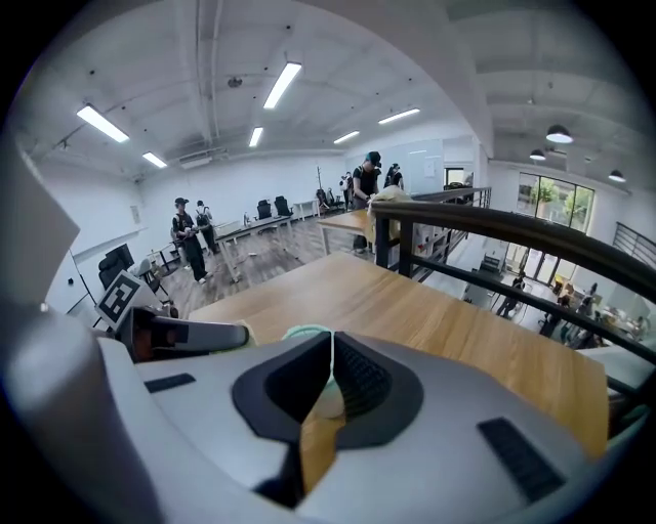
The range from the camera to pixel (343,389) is 87 mm.
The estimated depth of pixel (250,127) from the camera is 3395 mm.
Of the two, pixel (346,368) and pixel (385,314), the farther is pixel (385,314).
